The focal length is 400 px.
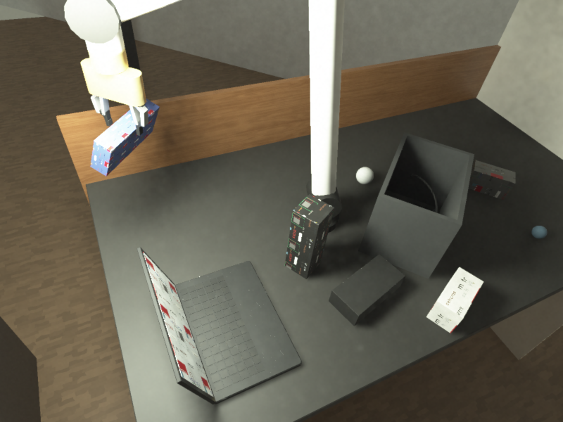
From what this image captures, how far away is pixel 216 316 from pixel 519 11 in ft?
5.144

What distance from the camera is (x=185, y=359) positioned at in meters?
0.747

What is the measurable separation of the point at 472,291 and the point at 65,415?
5.341 ft

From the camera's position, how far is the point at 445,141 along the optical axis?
5.021ft

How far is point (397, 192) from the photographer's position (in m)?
1.297

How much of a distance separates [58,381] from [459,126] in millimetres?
1995

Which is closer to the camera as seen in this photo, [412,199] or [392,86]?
[412,199]

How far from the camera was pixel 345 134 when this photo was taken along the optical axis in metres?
1.507

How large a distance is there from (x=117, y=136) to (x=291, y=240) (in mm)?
460

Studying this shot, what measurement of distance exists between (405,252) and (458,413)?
115.0cm

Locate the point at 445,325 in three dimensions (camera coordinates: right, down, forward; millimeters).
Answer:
(398, 280, 971)

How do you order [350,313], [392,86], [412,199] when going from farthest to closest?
1. [392,86]
2. [412,199]
3. [350,313]

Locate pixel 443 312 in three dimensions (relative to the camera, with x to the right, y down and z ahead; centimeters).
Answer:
(38.5, 24.2, 95.1)

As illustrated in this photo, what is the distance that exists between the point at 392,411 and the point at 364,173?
112.0 centimetres

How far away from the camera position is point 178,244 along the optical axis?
42.86 inches

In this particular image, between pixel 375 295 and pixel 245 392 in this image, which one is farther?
pixel 375 295

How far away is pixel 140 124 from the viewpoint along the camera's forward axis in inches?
33.70

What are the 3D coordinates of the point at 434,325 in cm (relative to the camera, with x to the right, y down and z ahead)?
(37.7, 28.2, 98.4)

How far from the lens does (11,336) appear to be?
1.550 m

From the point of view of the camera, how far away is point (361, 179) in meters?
1.290

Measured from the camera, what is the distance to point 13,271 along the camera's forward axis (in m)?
2.062

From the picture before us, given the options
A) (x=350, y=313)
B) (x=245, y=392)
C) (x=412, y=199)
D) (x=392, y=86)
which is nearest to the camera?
(x=245, y=392)
